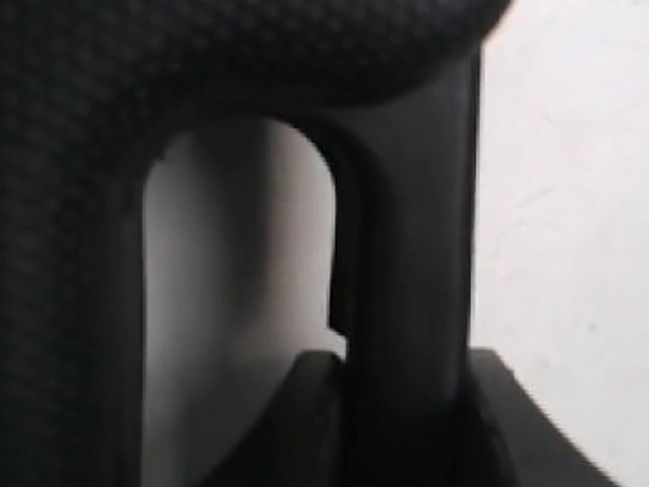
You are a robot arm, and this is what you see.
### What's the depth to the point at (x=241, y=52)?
About 7.3 centimetres from the camera.

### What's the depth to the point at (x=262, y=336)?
About 13.7 centimetres from the camera.

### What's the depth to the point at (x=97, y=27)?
About 7.0 centimetres from the camera.

